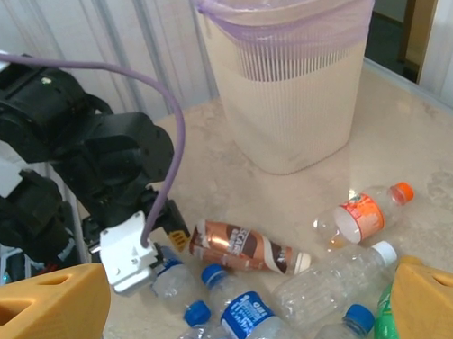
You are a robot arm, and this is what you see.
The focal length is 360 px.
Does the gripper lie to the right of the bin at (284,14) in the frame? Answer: No.
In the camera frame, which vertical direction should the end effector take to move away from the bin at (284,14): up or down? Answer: Down.
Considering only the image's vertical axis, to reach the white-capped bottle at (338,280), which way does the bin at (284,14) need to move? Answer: Down.
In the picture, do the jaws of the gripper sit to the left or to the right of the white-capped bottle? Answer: Left.
